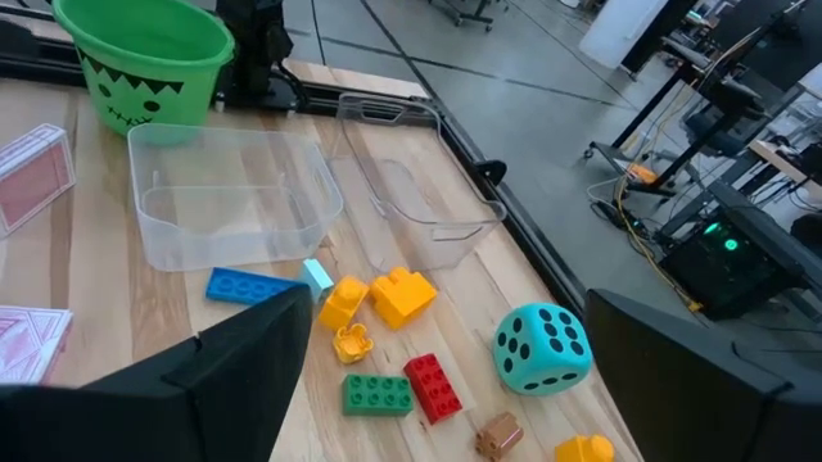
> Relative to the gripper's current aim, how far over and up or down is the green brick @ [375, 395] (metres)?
left: 0.044 metres and down: 0.228 metres
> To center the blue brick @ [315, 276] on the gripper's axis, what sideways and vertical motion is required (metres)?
left: 0.113 metres and down: 0.145 metres
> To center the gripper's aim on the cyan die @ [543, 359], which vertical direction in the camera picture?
down
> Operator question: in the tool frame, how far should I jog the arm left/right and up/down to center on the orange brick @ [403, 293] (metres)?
left: 0.019 metres and down: 0.179 metres
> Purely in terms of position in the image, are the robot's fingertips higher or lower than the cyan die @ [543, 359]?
higher
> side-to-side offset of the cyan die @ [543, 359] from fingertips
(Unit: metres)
right: 0.131 metres
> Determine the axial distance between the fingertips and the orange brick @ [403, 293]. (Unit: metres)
around 0.331 metres
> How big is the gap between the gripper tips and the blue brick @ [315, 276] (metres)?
around 0.358 metres
